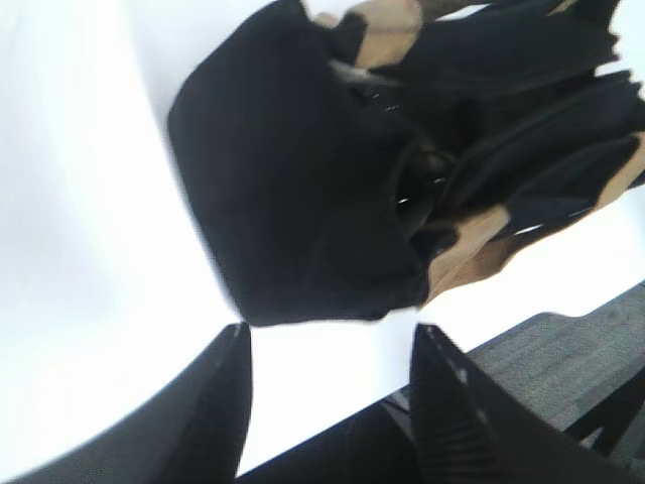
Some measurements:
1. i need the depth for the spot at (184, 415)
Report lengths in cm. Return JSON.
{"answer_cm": 7.7}
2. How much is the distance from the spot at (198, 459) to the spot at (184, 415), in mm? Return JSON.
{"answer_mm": 7}
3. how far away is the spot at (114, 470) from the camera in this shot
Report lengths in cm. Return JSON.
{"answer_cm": 6.2}
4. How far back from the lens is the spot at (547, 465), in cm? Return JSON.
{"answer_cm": 6.7}
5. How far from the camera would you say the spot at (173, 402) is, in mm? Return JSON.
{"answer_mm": 81}
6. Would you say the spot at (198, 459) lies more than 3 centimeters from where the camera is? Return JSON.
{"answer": true}
